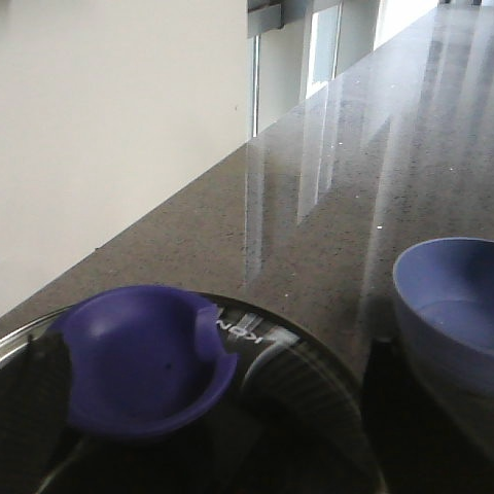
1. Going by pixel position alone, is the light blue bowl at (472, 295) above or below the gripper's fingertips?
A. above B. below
A. above
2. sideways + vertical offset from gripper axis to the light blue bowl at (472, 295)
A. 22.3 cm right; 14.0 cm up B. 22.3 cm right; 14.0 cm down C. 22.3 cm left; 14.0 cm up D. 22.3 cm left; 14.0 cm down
B. 22.3 cm right; 14.0 cm down
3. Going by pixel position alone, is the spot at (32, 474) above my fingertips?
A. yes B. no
B. no
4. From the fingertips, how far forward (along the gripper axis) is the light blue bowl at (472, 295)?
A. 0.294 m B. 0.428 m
A. 0.294 m
